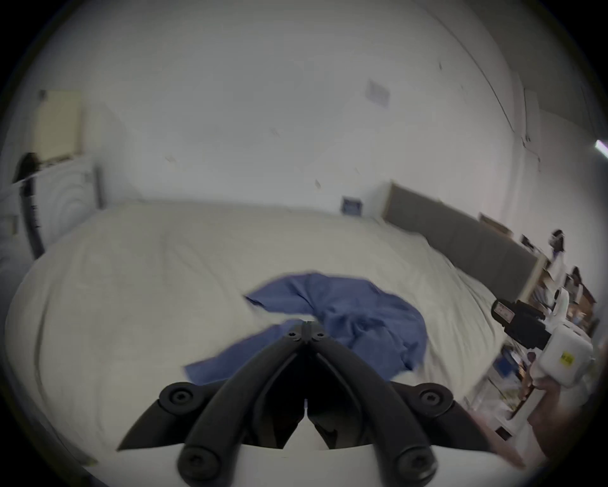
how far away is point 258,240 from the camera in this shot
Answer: Looking through the camera, point 258,240 is about 67.1cm away.
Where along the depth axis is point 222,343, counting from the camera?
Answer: From the viewpoint of this photo, point 222,343 is 28.3cm away.
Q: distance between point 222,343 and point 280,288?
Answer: The distance from point 222,343 to point 280,288 is 19.7cm.
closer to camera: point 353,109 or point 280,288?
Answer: Of point 353,109 and point 280,288, the camera is closer to point 280,288.
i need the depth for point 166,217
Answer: The camera's distance to point 166,217 comes out to 66.5cm.
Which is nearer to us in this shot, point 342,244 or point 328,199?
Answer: From the camera's viewpoint, the closer of point 342,244 and point 328,199 is point 342,244.
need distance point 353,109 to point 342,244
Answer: In the real scene, point 353,109 and point 342,244 are separated by 97.6cm, point to point.
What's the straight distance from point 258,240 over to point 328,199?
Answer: In the real scene, point 258,240 and point 328,199 are separated by 77.5cm, point to point.
